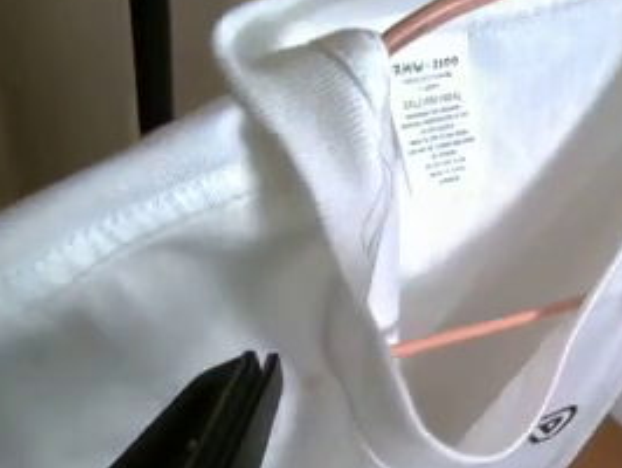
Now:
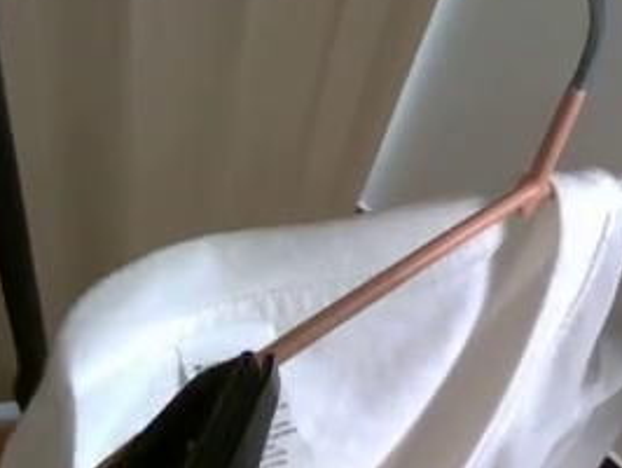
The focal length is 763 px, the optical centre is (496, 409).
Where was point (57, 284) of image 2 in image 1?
hidden
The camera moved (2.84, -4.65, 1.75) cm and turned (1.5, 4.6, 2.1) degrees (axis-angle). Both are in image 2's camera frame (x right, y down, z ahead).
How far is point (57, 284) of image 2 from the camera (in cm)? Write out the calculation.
Same point in image 1: hidden, so can't triangulate
Depth by eye ≈ 116.6 cm
